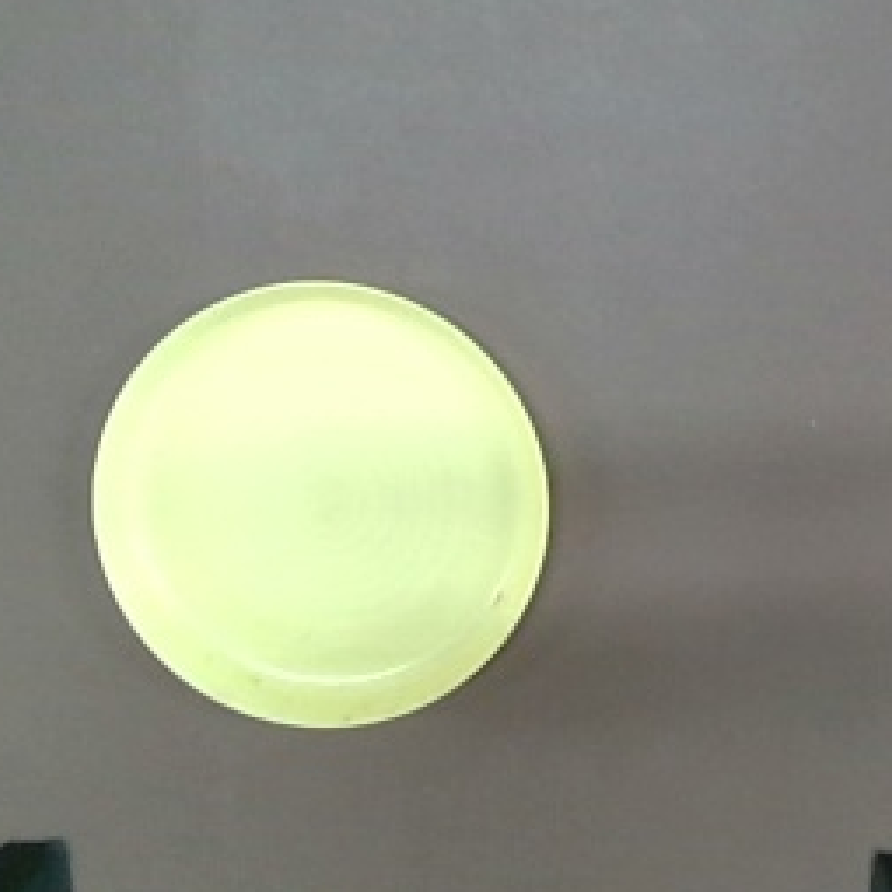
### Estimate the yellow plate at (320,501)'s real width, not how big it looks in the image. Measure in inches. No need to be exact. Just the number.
7

